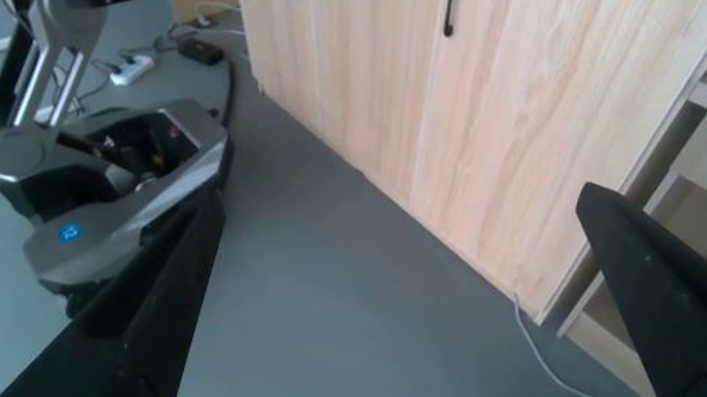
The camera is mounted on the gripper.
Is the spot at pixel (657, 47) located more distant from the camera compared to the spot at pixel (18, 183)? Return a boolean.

False

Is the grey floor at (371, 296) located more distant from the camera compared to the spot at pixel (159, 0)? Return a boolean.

False

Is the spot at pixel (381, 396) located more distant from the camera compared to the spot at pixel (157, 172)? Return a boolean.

False

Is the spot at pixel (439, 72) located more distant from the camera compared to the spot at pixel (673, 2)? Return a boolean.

True

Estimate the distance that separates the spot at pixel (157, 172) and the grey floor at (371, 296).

~61.4cm.

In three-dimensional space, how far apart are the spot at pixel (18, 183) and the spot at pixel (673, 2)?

~123.8cm.

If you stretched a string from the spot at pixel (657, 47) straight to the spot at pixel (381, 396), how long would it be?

~77.4cm.

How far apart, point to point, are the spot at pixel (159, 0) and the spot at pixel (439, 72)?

~157.2cm.

